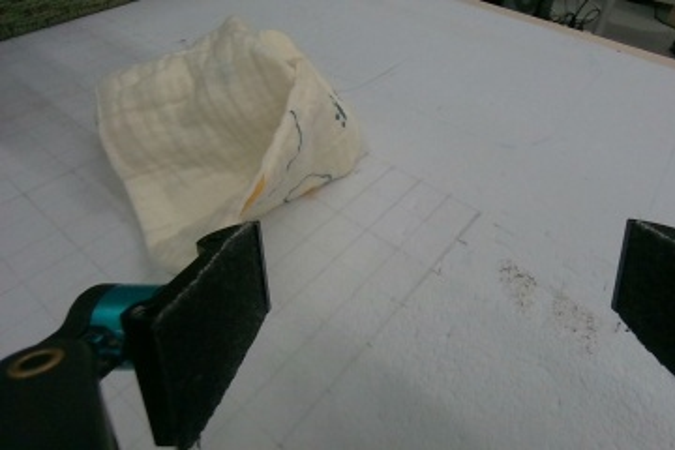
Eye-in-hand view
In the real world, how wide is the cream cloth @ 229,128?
About 11.6 centimeters, judging by the image.

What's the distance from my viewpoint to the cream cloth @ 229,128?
Approximately 20.2 centimeters.

